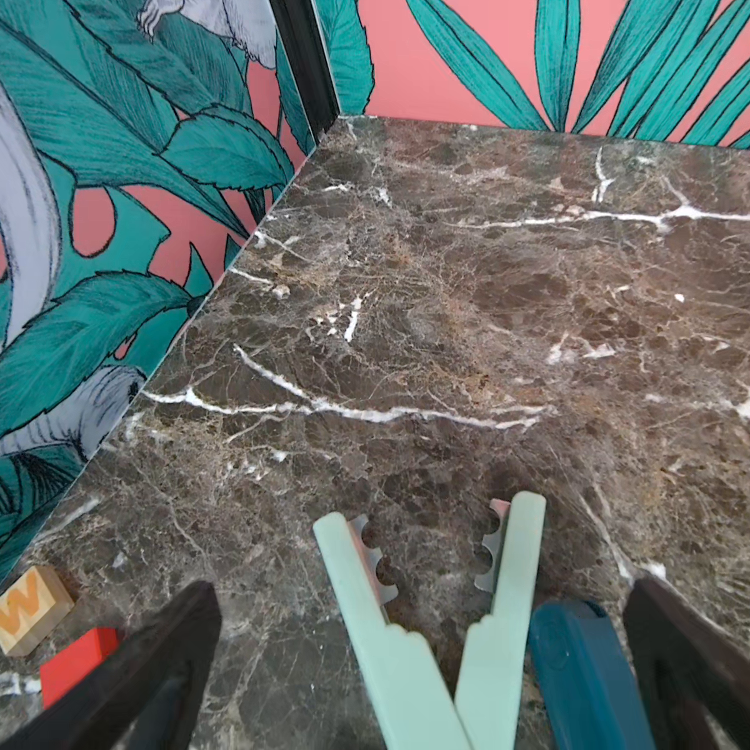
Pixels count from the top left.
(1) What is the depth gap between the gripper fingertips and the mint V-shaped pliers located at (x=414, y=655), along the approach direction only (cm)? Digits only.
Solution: 4.8
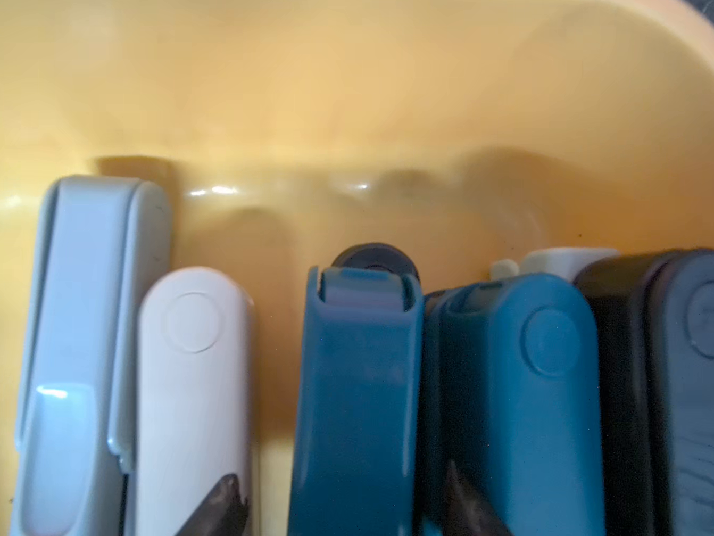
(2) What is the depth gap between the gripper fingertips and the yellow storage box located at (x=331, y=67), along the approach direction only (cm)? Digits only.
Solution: 4.0
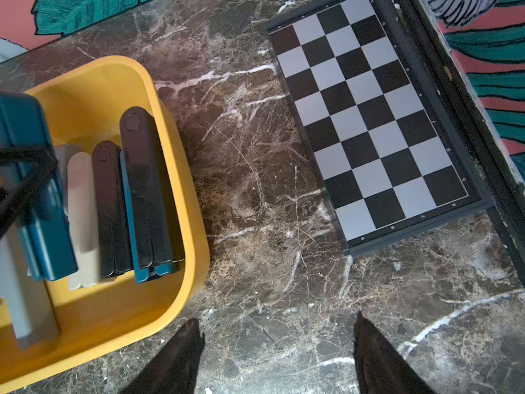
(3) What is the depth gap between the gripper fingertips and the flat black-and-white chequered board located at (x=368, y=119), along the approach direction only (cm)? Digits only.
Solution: 16.3
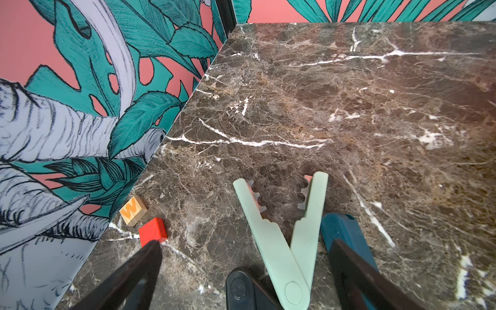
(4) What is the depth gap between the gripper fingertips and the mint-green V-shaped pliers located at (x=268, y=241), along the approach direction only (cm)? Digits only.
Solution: 6.6
